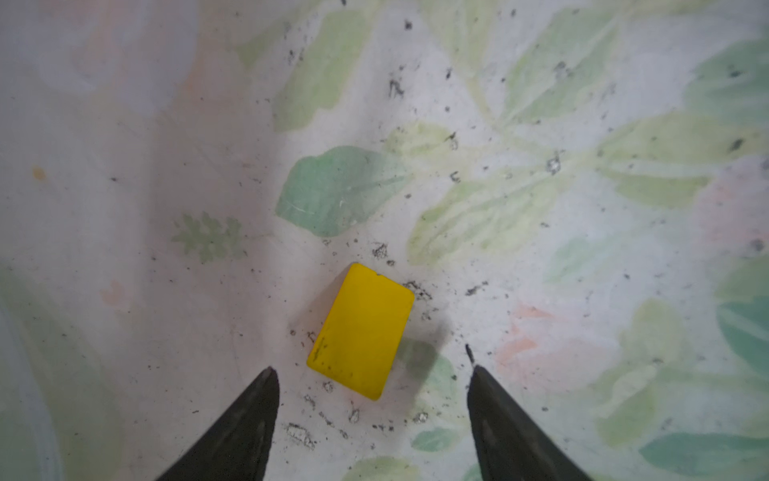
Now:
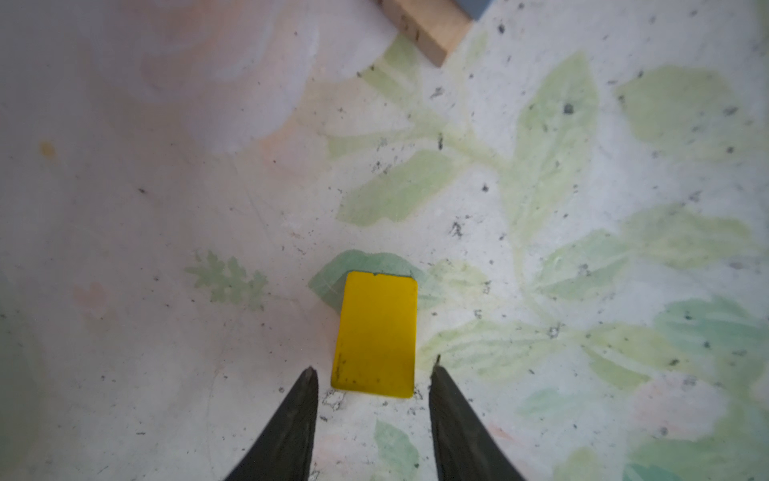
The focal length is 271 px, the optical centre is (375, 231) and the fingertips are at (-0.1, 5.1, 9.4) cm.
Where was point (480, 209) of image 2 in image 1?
[411, 52]
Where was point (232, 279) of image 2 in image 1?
[211, 235]
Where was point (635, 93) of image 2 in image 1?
out of view
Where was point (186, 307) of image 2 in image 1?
[186, 277]
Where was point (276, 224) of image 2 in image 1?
[225, 162]
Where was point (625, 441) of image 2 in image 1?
[704, 275]
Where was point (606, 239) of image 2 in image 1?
[576, 17]
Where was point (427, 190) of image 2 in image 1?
[350, 58]
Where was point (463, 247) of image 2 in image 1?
[409, 105]
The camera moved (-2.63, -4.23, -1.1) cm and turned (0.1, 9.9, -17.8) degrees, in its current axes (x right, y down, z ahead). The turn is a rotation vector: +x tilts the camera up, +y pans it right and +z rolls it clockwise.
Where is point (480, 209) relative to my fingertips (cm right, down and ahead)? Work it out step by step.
Same point in image 1: (411, 52)
Lens distortion: small
With the camera's turn undone = (411, 52) rotated by (-0.1, -9.9, 17.8) degrees = (416, 69)
Parallax in y = 69 - 209 = -140 px
Pixels from centre = 69 - 231 = -162 px
Depth = (focal length * move down - pixels from centre * move ahead) / parallax = (271 * (-4.23) - (-162) * (-1.1)) / (-140) = (-1146.33 - 178.2) / (-140) = -1324.53 / (-140) = 9.5 cm
Right of the camera = (x - centre x) * depth / focal length = (480 - 375) * 9.5 / 271 = 3.7 cm
Down from the camera = (y - centre y) * depth / focal length = (209 - 231) * 9.5 / 271 = -0.8 cm
From the fingertips = (right, down, depth) - fingertips = (3.7, -0.8, 9.5) - (-0.1, 5.1, 9.4) = (3.8, -5.9, 0.1) cm
Is that point where the fingertips would close? no
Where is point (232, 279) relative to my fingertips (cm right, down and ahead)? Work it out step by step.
Same point in image 1: (211, 235)
Lens distortion: small
With the camera's turn undone = (211, 235) rotated by (-0.1, -9.9, 17.8) degrees = (147, 171)
Parallax in y = 171 - 279 = -108 px
Pixels from centre = 171 - 231 = -60 px
Depth = (focal length * move down - pixels from centre * move ahead) / parallax = (271 * (-4.23) - (-60) * (-1.1)) / (-108) = (-1146.33 - 66) / (-108) = -1212.33 / (-108) = 11.2 cm
Right of the camera = (x - centre x) * depth / focal length = (232 - 375) * 11.2 / 271 = -5.9 cm
Down from the camera = (y - centre y) * depth / focal length = (279 - 231) * 11.2 / 271 = 2.0 cm
From the fingertips = (right, down, depth) - fingertips = (-5.9, 2.0, 11.2) - (-0.1, 5.1, 9.4) = (-5.8, -3.1, 1.8) cm
Is that point where the fingertips would close? no
